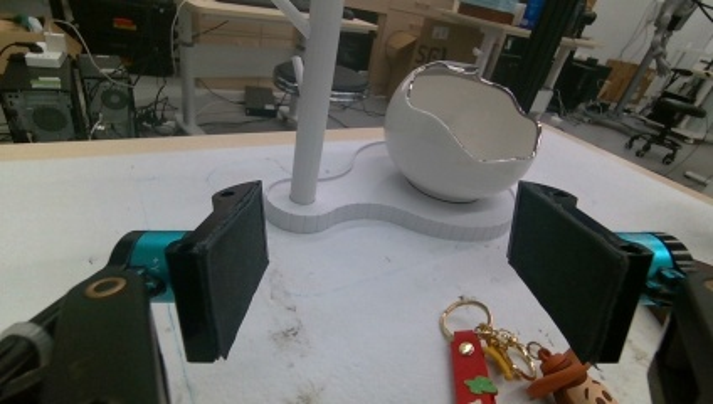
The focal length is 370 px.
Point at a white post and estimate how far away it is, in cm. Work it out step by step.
Location: (313, 88)
Edges: (299, 99), (329, 103)
Size in pixels = sqrt((329 - 299)^2 + (103 - 99)^2) = 30 px
Actual size ≈ 2.0 cm
Distance = focal length * actual size / size in pixels = 370 * 2.0 / 30 = 24.7 cm
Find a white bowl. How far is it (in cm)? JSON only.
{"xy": [431, 145], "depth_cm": 28.6}
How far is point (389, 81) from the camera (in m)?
2.810
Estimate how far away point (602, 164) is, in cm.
56.4
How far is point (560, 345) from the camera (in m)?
0.228
